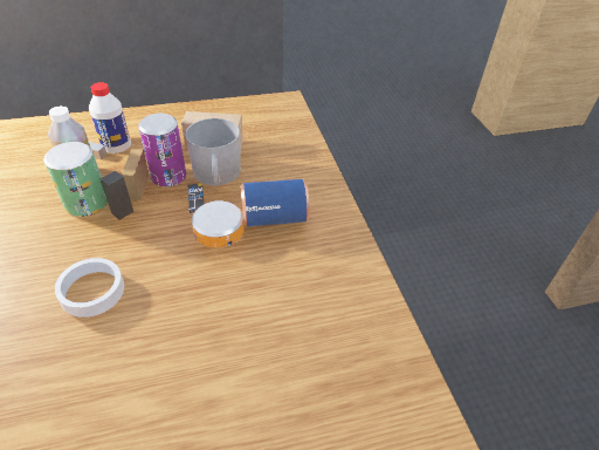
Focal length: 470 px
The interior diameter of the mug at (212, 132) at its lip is 9.4 cm.
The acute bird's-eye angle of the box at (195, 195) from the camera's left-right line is 79 degrees.
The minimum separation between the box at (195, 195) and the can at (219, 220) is 1.1 cm.
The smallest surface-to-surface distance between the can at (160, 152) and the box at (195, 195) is 2.1 cm.
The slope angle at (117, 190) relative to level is 90 degrees.
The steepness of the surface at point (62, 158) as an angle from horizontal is 0 degrees.
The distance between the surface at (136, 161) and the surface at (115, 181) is 8.4 cm.
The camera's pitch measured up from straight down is 45 degrees.
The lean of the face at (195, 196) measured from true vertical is 89 degrees.
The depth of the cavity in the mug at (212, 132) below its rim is 8.2 cm.
